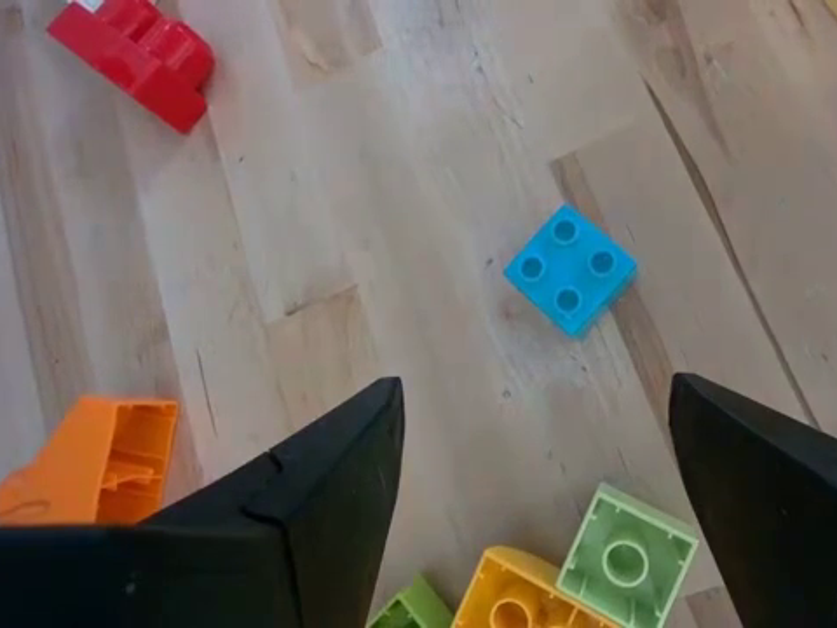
Query: In standard image pixel coordinates, would the check x(the small blue studded plastic block at pixel (572, 271)) < x(the orange block at pixel (91, 480)) pass?
Result: No
Query: Were the wrist camera rolled upside down about its lens axis, would the green block at pixel (626, 566) show up to the right or left of the orange block at pixel (91, 480)?
Result: Left
Query: Sweeping upward from the bottom border of the picture, would the small blue studded plastic block at pixel (572, 271) be reached after the orange block at pixel (91, 480)?
Result: Yes
Query: To look directly at the small blue studded plastic block at pixel (572, 271), should a person sharing the camera's viewpoint turn right or left?
Result: Right
Query: Which of the small blue studded plastic block at pixel (572, 271) or the green block at pixel (626, 566) would a wiper moving upward from the image's bottom border reach sooner?
Result: The green block
